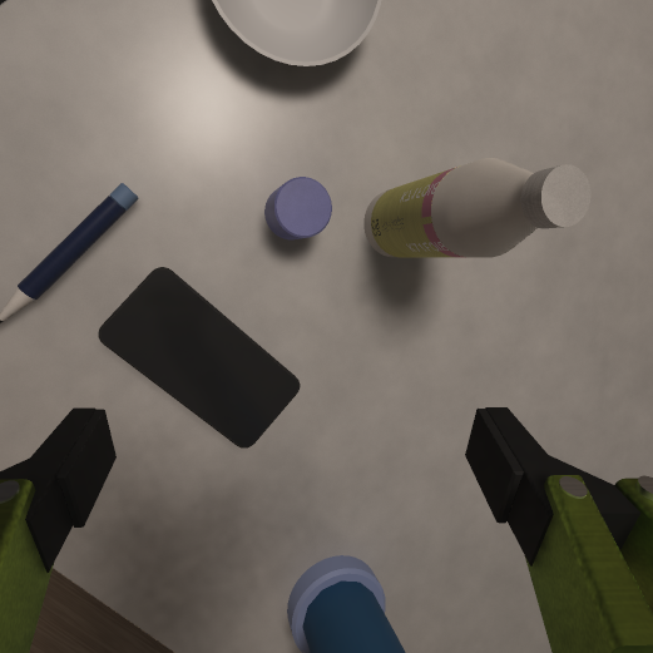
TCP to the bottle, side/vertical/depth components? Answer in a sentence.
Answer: Head 0.103 m to the right, 0.014 m up and 0.158 m forward.
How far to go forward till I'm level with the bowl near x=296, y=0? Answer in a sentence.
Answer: The bowl is 0.327 m ahead.
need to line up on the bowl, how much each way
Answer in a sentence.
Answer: Jog 0.006 m to the right and 0.136 m up.
